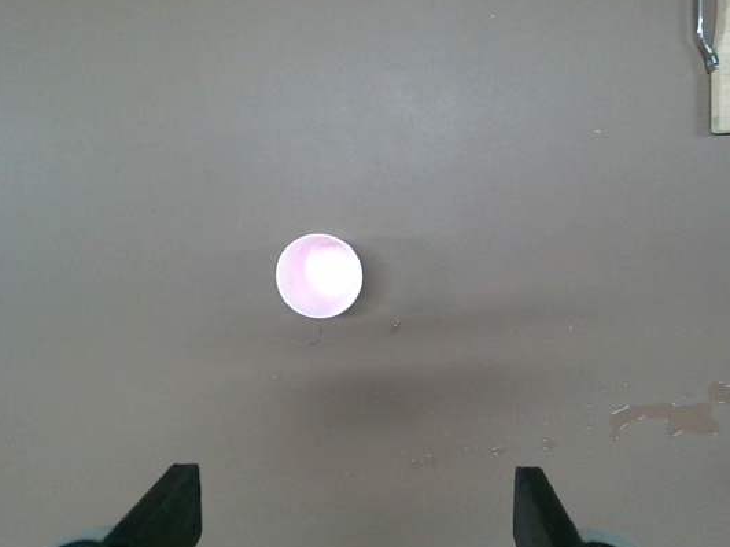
Input: Has point (701, 137) got more than 850 millimeters of space between it and the camera? (yes/no)
Output: No
Input: I want to know how far point (622, 392) is from the camera.
Output: 552 millimeters.
Input: Give me the direct distance from point (490, 143) to point (701, 137).
Output: Best guess: 211 millimeters.
